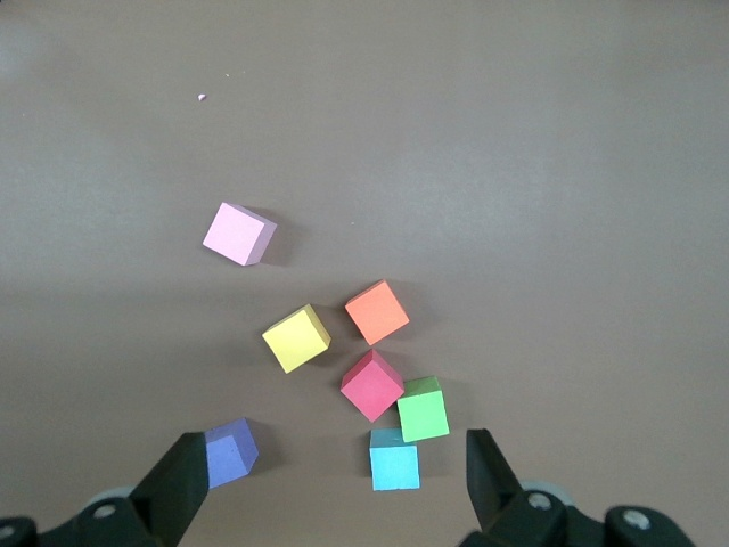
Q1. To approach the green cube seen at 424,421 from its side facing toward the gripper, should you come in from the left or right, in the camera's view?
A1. Left

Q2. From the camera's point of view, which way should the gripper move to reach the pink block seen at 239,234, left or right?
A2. Left

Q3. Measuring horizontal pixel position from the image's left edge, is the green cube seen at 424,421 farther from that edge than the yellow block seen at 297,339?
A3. Yes

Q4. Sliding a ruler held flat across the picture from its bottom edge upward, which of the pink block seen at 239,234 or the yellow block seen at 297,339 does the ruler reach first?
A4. The yellow block

